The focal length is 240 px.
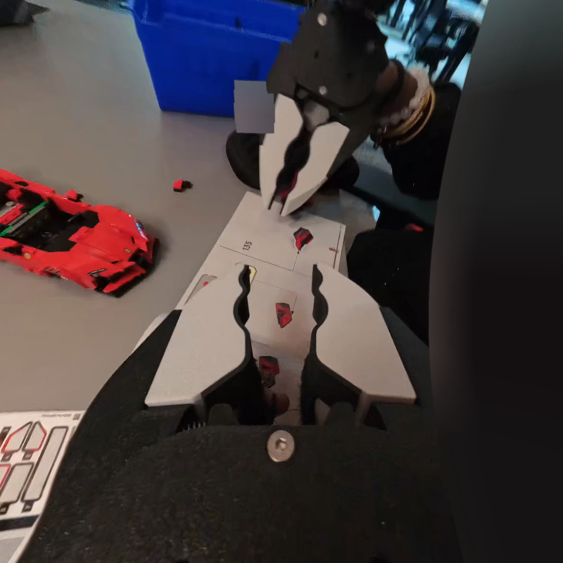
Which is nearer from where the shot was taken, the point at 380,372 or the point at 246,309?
the point at 380,372

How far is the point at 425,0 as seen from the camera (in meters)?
2.648

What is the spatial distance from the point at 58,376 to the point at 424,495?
0.201 meters

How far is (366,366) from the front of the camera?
2.77 inches

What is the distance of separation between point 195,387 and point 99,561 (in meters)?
0.032

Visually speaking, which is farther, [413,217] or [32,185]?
[413,217]

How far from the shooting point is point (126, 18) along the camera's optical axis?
519 millimetres

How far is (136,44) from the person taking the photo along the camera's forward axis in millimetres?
456

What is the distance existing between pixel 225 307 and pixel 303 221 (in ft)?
0.671

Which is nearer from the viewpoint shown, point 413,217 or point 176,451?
point 176,451

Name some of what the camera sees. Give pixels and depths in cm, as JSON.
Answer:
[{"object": "grey worktop", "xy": [91, 91], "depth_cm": 33.4}, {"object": "instruction booklet", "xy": [274, 231], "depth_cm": 25.8}]

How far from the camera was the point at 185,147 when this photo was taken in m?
0.308

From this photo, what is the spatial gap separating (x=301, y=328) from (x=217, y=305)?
11.8cm

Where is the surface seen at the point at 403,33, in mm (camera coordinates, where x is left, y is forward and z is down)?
(-1888, 3652, -3828)

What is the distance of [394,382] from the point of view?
66 millimetres

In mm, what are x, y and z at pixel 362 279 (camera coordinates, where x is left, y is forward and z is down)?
(-86, 252, -2)

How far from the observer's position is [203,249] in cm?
22.6

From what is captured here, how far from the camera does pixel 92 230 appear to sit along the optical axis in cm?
18.4
